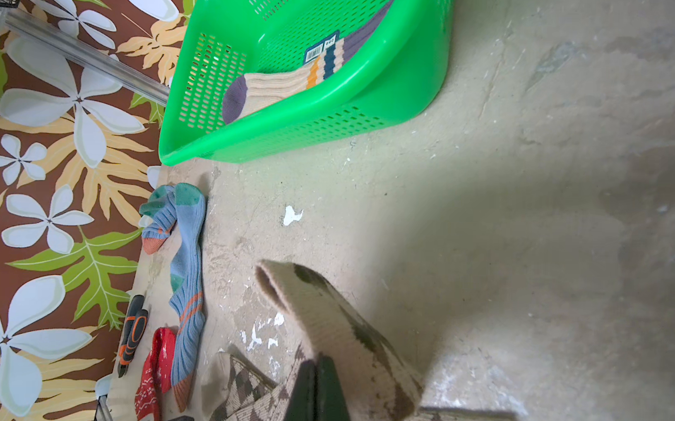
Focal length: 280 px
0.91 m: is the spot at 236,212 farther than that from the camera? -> No.
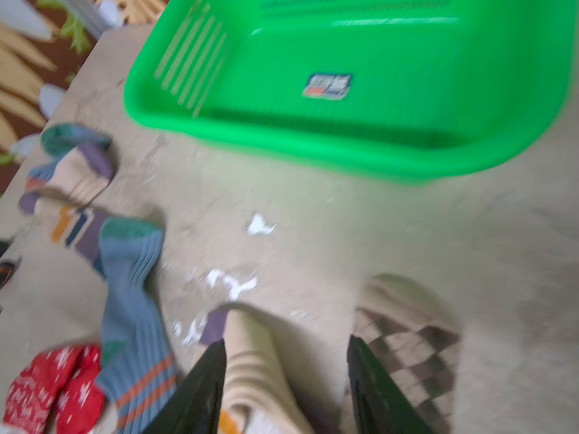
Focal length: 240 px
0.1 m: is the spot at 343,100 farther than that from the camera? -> Yes.
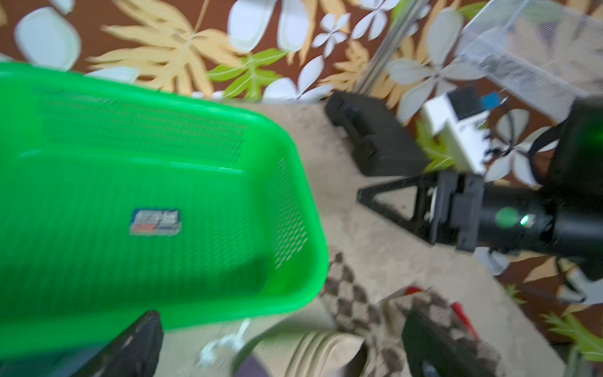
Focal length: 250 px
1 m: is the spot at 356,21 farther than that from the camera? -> No.
